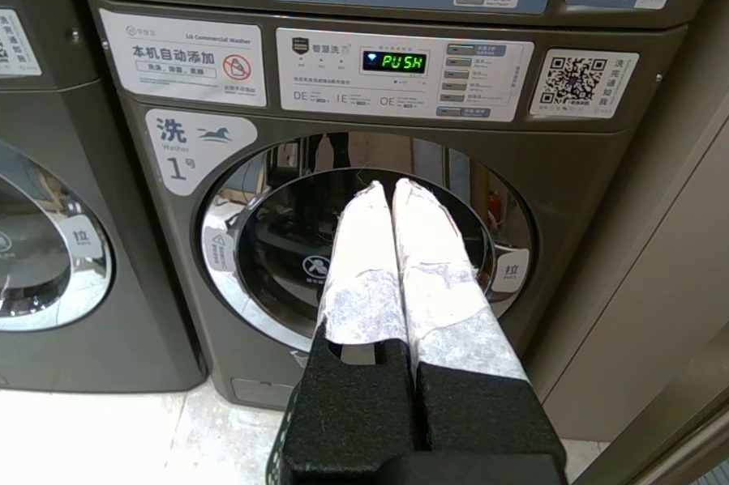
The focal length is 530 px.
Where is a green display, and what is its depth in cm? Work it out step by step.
Location: (379, 60)
Opposite edges: (362, 60), (426, 63)
Apparent span = sqrt((426 - 362)^2 + (63 - 60)^2) = 64 px
Actual span ≈ 7.0 cm
Distance = focal length * actual span / apparent span = 530 * 7.0 / 64 = 58.0 cm
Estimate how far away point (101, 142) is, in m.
0.761
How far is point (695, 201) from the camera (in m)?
0.701
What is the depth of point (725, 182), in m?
0.672
